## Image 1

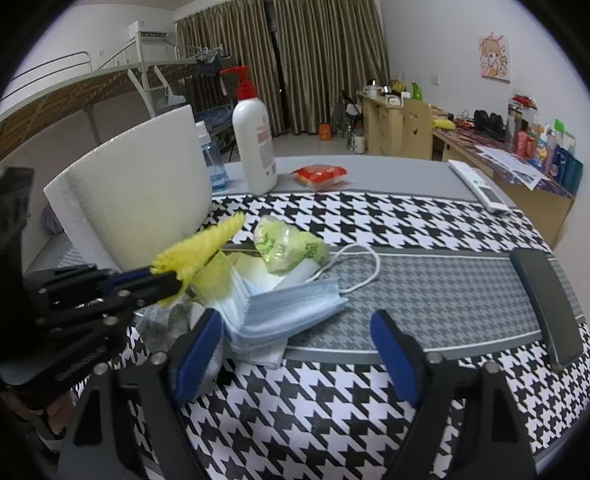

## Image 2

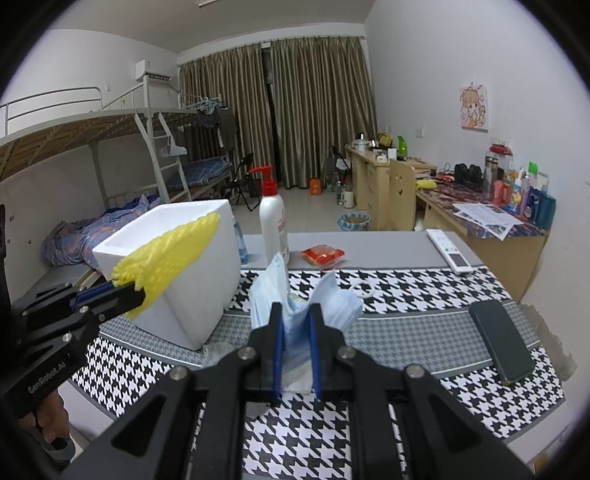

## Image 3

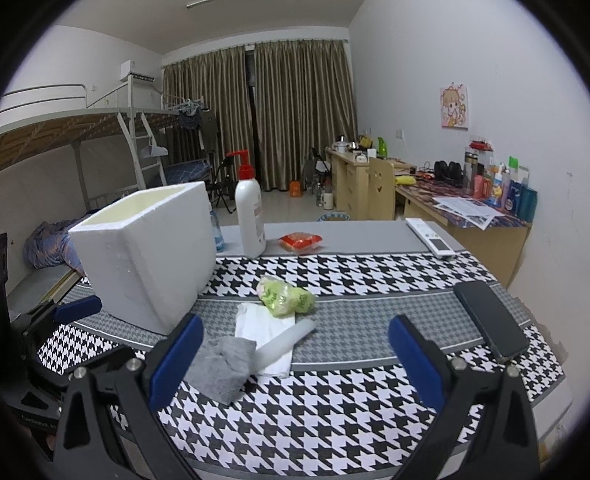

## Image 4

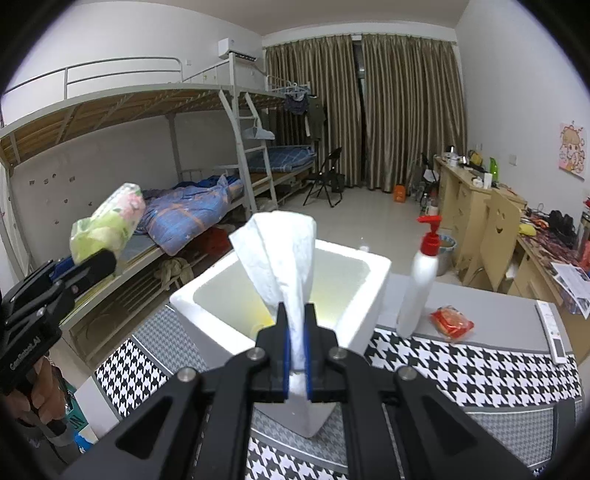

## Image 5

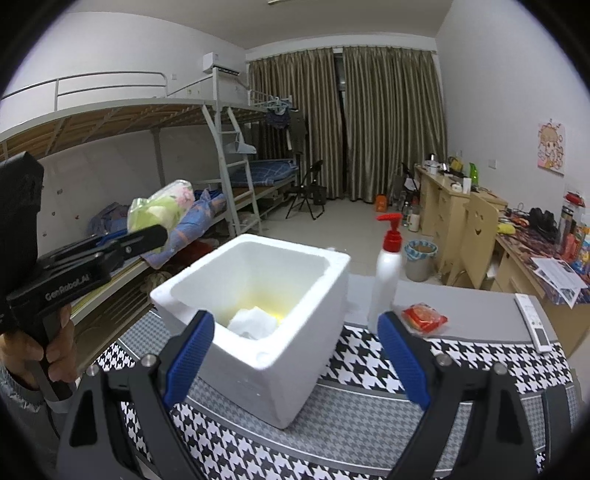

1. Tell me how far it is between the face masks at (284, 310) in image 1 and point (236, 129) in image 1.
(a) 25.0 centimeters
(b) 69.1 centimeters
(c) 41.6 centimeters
(a)
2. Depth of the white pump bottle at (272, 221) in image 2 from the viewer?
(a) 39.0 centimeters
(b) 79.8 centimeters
(a)
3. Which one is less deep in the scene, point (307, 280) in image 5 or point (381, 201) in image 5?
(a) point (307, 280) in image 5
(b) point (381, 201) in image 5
(a)
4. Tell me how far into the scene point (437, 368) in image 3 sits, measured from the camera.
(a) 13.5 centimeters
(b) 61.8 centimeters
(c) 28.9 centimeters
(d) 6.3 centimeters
(d)
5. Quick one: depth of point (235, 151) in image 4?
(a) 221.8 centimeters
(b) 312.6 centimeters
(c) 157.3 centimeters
(b)
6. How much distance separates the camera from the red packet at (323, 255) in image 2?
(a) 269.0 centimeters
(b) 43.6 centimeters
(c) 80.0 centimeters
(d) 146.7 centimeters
(b)
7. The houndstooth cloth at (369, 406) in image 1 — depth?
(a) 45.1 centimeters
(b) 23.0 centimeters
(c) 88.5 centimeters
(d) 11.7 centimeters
(d)
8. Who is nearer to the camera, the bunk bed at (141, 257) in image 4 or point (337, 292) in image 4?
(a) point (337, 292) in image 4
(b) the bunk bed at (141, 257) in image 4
(a)
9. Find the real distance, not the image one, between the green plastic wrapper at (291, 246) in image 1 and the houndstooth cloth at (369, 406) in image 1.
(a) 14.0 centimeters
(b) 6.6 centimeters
(a)
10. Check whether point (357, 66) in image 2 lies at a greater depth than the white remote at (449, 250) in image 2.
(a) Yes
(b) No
(a)
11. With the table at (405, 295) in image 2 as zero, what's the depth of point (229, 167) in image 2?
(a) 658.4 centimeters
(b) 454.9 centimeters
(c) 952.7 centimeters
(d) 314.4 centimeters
(d)
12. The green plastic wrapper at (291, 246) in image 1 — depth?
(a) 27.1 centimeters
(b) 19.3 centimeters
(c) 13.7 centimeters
(b)
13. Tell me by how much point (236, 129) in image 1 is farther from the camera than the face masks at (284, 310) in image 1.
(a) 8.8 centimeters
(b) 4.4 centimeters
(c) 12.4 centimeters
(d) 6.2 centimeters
(c)
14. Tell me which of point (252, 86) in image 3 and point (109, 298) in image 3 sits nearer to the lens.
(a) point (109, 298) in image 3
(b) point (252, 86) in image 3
(a)
